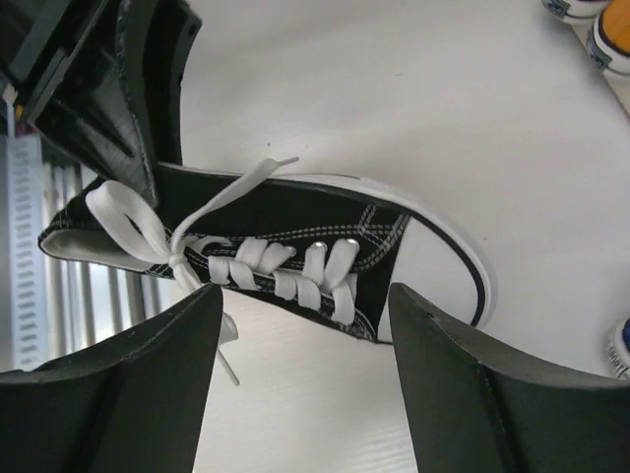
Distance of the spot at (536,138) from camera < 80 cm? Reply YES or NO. YES
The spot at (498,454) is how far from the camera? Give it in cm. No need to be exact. 7 cm
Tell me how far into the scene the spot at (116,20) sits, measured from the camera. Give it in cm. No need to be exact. 19 cm
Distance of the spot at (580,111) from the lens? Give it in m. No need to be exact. 0.35 m
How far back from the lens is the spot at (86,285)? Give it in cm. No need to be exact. 39 cm
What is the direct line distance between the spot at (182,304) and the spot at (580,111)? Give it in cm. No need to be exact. 39 cm
